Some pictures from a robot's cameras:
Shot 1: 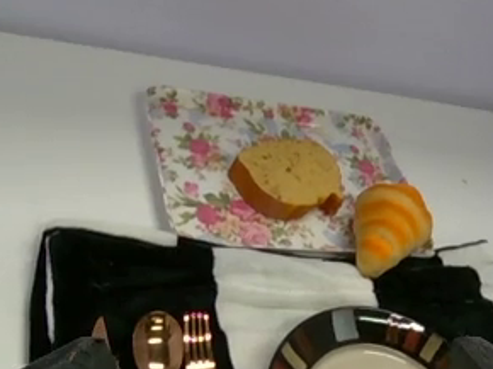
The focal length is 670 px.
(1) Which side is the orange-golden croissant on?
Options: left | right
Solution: right
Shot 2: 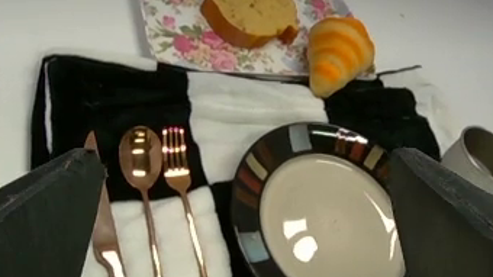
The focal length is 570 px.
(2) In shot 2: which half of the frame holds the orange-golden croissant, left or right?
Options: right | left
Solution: right
